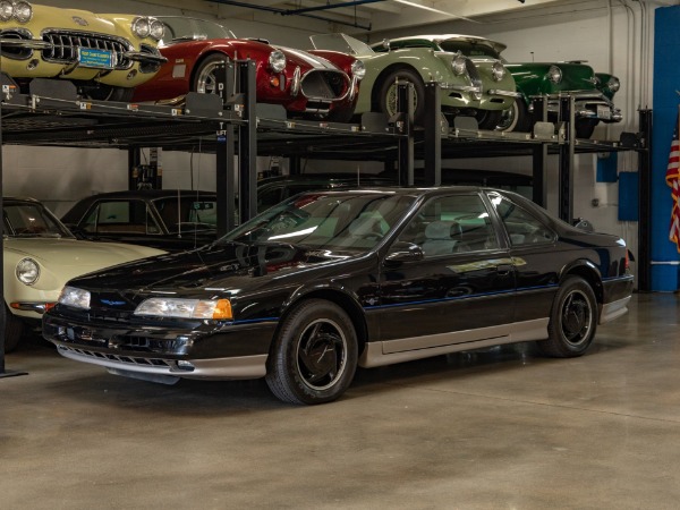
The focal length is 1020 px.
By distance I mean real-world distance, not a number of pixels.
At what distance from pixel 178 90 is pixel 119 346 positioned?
453cm

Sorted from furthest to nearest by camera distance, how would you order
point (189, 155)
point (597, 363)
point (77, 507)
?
point (189, 155)
point (597, 363)
point (77, 507)

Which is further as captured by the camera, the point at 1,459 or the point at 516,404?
the point at 516,404

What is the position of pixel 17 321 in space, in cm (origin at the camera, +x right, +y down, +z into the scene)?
(-249, 51, 786)

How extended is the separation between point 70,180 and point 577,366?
9494mm

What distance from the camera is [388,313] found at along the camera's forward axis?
6234mm

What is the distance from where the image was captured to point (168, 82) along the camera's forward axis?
9727 mm

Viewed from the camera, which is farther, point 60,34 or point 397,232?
point 60,34

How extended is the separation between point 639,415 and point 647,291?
918 cm

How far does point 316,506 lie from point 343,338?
207 centimetres

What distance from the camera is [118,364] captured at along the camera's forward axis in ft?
19.2

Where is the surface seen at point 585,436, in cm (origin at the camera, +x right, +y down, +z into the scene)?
(126, 93, 520)

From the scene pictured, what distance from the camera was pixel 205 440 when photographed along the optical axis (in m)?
5.16

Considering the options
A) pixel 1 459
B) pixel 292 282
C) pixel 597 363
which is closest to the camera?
pixel 1 459

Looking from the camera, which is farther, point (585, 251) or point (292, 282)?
point (585, 251)

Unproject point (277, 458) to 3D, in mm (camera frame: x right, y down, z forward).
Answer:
(-296, 958, 4785)

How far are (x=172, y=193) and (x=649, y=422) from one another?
663 cm

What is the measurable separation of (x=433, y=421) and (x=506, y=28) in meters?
12.1

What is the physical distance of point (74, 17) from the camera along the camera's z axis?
313 inches

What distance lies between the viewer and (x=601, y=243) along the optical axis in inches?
314

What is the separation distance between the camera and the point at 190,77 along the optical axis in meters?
9.64

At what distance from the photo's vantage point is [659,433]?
528 centimetres

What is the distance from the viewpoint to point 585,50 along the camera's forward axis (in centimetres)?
1554
